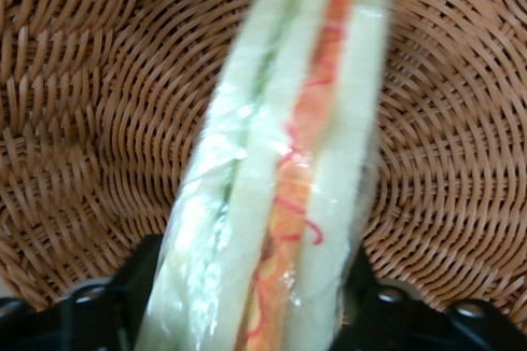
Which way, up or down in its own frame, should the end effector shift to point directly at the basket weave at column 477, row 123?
up
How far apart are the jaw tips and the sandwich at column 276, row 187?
about 1.9 in
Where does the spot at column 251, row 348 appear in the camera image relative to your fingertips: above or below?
below
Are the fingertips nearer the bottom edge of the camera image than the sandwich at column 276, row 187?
yes
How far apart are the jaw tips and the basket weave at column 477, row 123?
about 4.2 in
